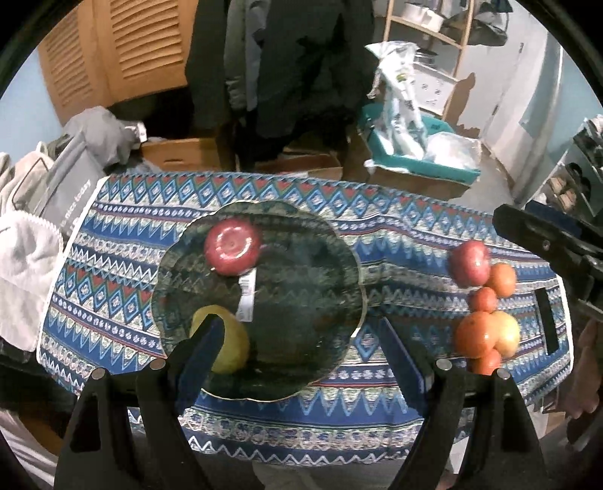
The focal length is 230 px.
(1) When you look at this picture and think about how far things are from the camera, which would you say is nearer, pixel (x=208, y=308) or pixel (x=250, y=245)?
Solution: Pixel (x=208, y=308).
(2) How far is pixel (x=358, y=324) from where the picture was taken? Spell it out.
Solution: Two hundred nineteen millimetres.
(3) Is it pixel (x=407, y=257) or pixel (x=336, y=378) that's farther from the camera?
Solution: Pixel (x=407, y=257).
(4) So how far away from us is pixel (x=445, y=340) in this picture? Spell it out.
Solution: Two hundred fifty-seven millimetres.
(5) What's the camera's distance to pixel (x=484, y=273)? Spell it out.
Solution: Two hundred sixty-four millimetres.
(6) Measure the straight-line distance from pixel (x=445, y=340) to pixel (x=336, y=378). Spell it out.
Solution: One hundred sixty-two millimetres.
